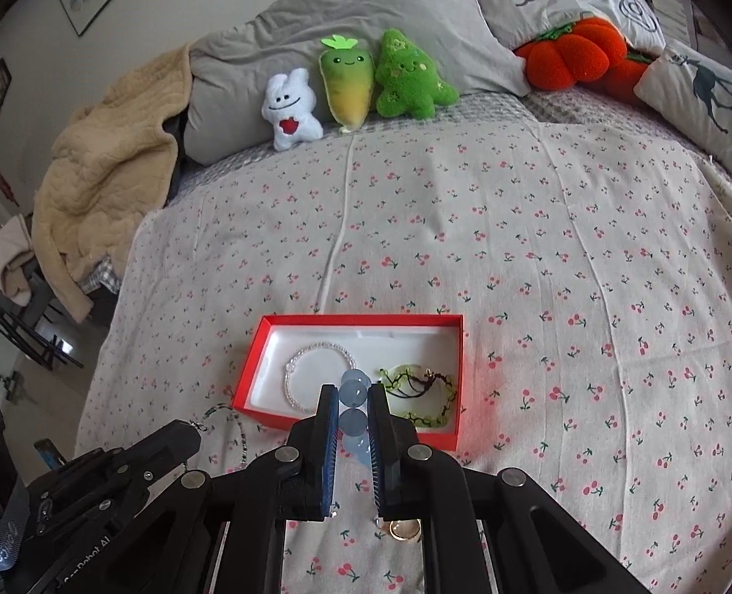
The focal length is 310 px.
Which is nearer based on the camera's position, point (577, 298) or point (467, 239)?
point (577, 298)

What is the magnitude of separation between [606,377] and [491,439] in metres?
0.116

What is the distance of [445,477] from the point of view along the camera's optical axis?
2.52 inches

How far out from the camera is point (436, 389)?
0.211 m

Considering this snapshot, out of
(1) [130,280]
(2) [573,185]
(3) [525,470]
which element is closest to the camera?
(3) [525,470]

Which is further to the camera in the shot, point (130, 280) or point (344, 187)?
point (130, 280)

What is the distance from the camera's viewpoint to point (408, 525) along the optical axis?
182 millimetres

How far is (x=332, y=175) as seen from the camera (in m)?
0.438

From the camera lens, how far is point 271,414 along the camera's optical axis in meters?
0.212

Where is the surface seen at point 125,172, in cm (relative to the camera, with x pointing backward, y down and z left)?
(-66.3, -39.2, 71.6)

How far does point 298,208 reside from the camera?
43.7 cm

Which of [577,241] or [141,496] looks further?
[577,241]

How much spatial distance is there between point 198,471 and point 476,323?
0.255 metres

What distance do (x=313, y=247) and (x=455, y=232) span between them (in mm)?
178

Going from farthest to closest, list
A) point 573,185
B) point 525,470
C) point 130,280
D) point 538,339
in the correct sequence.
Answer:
point 130,280 > point 573,185 > point 538,339 > point 525,470

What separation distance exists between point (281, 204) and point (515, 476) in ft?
1.518

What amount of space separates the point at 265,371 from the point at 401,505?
22.2 cm

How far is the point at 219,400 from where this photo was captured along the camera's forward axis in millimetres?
289

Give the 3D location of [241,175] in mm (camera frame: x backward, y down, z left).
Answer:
(-503, -226, 226)

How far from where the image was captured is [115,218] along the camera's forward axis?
28.18 inches

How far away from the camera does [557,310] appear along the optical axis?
246mm

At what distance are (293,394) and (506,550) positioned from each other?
0.219m

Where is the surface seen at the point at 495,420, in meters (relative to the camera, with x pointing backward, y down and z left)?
(-0.212, 0.095, -0.103)
